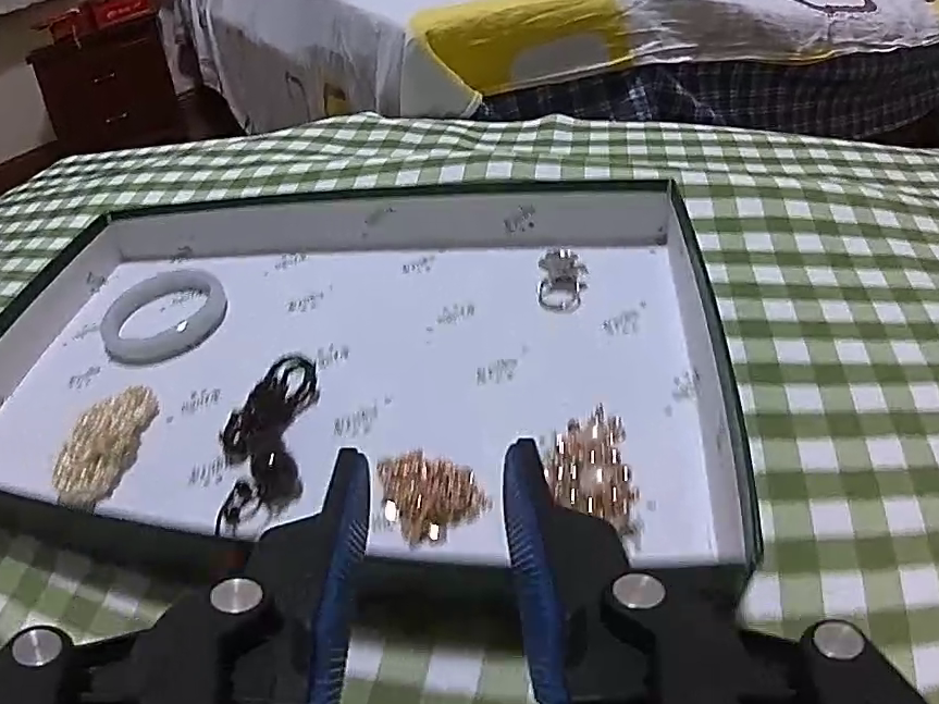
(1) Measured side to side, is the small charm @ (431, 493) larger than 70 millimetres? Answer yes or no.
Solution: no
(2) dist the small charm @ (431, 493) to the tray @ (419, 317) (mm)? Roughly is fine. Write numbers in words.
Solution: one hundred five millimetres
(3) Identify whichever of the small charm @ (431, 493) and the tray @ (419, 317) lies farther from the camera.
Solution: the tray
